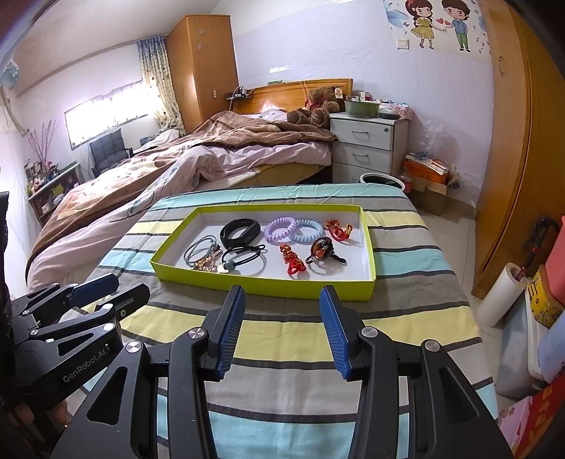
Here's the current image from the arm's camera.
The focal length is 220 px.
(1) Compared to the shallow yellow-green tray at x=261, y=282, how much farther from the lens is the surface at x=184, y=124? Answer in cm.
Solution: 213 centimeters
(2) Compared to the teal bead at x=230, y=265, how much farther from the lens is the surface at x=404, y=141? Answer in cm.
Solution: 87 centimeters
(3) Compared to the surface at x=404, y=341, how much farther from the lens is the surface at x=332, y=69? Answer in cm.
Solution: 118 centimeters
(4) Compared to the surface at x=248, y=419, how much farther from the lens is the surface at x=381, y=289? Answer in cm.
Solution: 9 centimeters
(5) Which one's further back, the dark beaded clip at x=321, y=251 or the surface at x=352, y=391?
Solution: The dark beaded clip at x=321, y=251
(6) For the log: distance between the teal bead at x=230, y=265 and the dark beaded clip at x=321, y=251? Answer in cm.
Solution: 11 centimeters
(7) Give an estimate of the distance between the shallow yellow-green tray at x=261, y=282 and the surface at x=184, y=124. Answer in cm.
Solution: 288 centimeters
